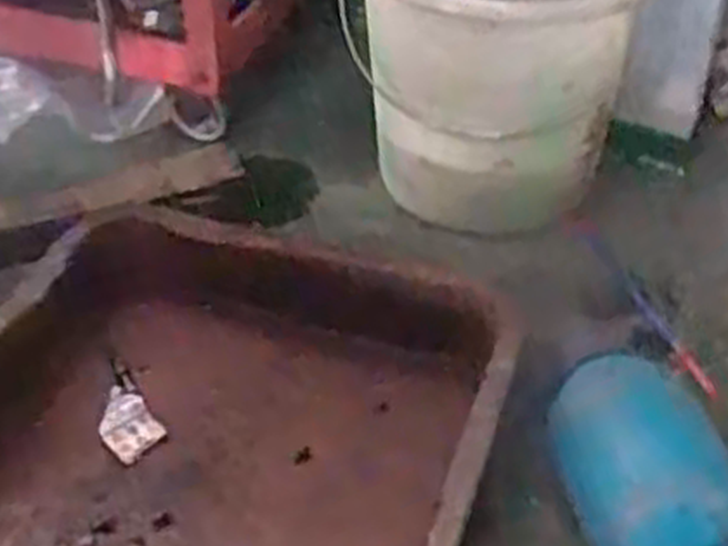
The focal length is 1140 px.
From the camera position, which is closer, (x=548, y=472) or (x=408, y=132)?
(x=548, y=472)

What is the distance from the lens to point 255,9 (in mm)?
1342

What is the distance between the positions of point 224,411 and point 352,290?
0.159m

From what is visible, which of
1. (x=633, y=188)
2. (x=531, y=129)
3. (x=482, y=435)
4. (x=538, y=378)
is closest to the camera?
(x=482, y=435)

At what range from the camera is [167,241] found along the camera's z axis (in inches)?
42.29

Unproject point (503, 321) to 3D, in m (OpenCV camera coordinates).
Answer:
(0.121, 0.042, 0.985)

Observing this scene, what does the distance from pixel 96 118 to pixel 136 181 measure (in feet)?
0.763

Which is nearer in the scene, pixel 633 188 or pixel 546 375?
pixel 546 375

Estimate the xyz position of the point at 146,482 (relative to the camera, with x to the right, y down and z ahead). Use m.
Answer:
(-0.180, 0.174, 0.969)

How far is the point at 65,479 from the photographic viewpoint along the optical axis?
3.115 feet

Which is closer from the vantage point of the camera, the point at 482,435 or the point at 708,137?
the point at 482,435

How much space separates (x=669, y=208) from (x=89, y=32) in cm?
66.5

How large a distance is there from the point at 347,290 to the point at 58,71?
17.61 inches

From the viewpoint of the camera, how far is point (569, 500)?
35.26 inches

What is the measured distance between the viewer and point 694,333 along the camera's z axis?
3.692 feet

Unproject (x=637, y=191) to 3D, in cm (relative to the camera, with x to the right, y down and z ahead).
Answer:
(30.9, -9.2, 127.0)

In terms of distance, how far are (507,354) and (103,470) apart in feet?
1.146

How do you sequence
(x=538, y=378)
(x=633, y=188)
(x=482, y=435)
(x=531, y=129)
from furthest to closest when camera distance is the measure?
(x=633, y=188), (x=531, y=129), (x=538, y=378), (x=482, y=435)

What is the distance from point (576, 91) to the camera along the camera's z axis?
1.095 meters

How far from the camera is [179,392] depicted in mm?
1019

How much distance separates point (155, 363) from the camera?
3.378 ft

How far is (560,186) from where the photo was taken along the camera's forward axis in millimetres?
1176

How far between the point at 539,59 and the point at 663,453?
15.27 inches
